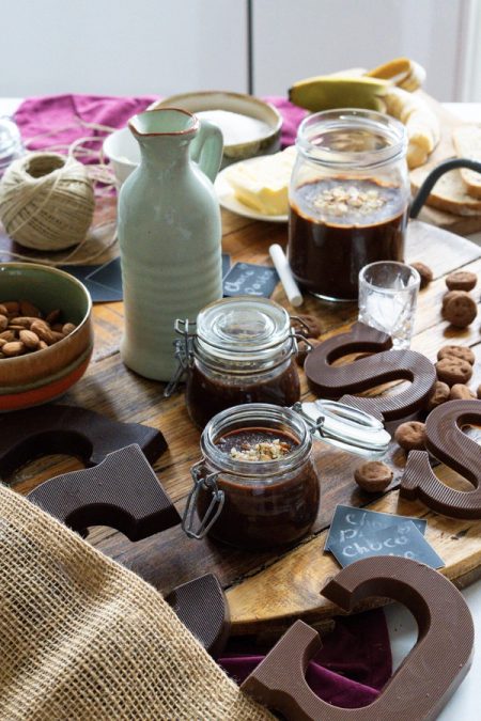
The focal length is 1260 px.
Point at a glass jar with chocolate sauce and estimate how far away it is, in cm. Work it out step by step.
Pixel: (269, 469)
Edge pixels: (182, 527), (363, 411)
Size in pixels = sqrt((363 - 182)**2 + (527 - 411)**2) = 215 px
Real size ~ 12.9 cm
Distance from the camera = focal length * real size / size in pixels = 1260 * 12.9 / 215 = 75.6 cm
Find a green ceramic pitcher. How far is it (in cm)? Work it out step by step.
Pixel: (169, 234)
Edge pixels: (154, 377), (180, 110)
Size in pixels = sqrt((180 - 154)**2 + (377 - 110)**2) = 268 px
Real size ~ 18.1 cm
Distance from the camera = focal length * real size / size in pixels = 1260 * 18.1 / 268 = 85.1 cm
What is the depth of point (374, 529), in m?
0.774
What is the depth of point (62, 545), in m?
0.715
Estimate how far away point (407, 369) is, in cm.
86.4
